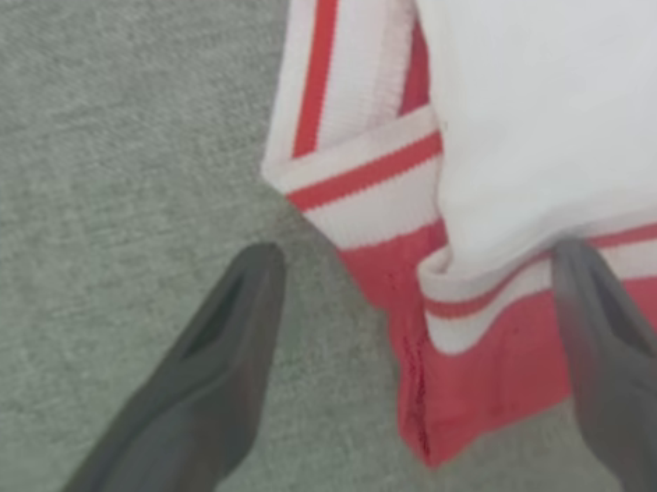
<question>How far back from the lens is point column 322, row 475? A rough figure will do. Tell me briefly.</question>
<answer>About 12 centimeters.</answer>
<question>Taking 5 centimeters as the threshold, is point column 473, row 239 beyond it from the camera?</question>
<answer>Yes.</answer>
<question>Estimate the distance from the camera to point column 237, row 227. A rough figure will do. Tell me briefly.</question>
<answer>Somewhere near 12 centimeters.</answer>
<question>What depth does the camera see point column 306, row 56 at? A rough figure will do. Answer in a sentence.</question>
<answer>It's roughly 12 centimeters from the lens.</answer>
